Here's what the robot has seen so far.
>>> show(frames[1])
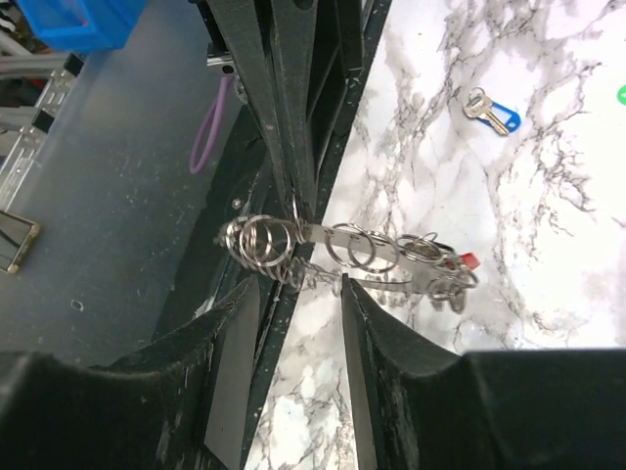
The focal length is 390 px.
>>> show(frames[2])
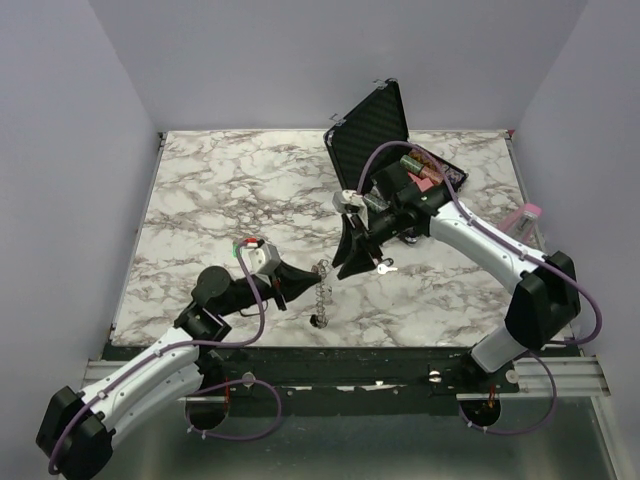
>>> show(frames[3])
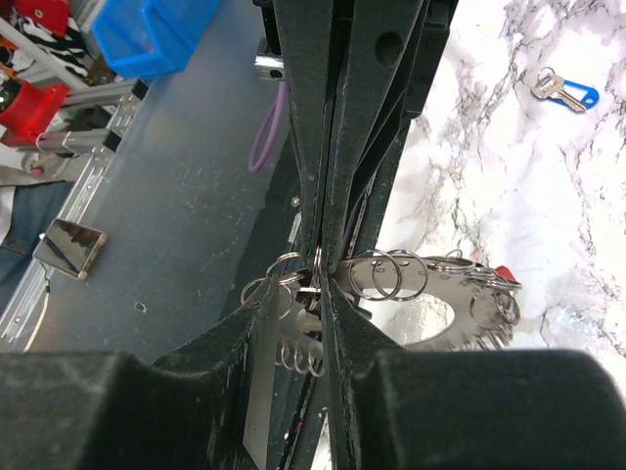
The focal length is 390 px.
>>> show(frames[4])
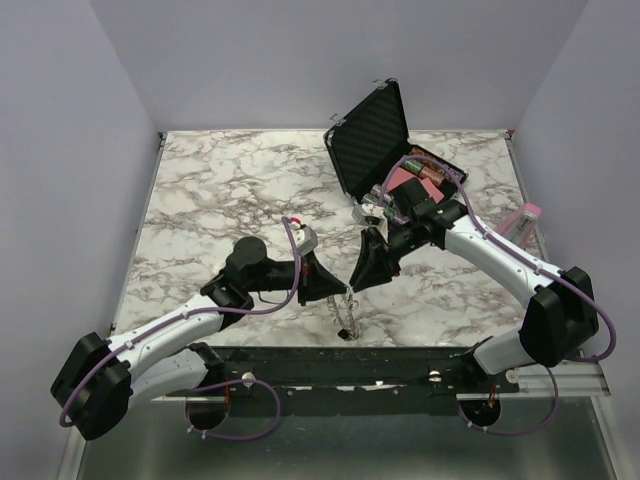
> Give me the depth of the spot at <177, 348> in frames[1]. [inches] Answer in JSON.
{"value_in": 3.3}
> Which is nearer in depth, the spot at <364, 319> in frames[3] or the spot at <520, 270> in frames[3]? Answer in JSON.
{"value": "spot at <364, 319> in frames[3]"}
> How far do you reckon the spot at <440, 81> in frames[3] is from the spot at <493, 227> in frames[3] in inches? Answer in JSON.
{"value_in": 7.3}
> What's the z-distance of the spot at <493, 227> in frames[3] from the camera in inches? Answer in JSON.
{"value_in": 12.8}
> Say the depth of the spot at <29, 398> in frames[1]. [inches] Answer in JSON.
{"value_in": 1.4}
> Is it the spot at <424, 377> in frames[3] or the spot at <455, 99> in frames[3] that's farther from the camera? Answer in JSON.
{"value": "spot at <455, 99> in frames[3]"}
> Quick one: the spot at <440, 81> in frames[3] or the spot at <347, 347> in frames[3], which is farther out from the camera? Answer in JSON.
{"value": "spot at <440, 81> in frames[3]"}
